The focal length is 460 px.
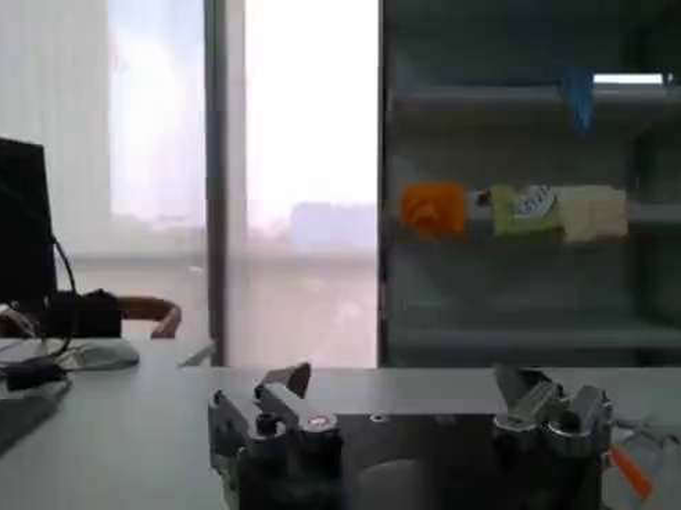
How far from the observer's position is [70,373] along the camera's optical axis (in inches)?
30.51

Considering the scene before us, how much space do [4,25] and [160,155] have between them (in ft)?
2.750

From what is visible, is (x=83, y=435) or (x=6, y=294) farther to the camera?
(x=6, y=294)

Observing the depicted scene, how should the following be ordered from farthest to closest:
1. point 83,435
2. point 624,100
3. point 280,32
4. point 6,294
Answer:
1. point 280,32
2. point 624,100
3. point 6,294
4. point 83,435

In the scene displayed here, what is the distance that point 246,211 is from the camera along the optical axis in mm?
1941

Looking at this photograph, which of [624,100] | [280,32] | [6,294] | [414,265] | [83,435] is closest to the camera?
[83,435]

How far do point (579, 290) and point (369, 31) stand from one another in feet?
4.229

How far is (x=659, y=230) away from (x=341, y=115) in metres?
1.232

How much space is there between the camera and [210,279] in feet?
6.427

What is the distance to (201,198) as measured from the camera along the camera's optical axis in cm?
197.1

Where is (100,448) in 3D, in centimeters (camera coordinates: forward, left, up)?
(50.4, 25.5, -20.7)

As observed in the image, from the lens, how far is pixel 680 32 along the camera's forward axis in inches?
51.94

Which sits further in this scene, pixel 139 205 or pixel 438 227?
pixel 139 205

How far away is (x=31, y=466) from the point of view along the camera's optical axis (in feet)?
1.533

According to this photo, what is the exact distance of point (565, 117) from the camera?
1.422 meters

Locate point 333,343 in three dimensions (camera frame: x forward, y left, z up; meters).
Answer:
(1.902, 0.025, -0.365)

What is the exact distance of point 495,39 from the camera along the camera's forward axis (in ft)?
5.301

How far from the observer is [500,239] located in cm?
160.0

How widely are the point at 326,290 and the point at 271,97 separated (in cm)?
82.1

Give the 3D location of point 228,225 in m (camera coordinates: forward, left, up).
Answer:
(1.955, 0.464, 0.124)

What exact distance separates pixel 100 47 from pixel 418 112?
4.648ft

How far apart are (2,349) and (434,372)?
32.35 inches

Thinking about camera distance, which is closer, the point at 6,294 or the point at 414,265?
the point at 6,294
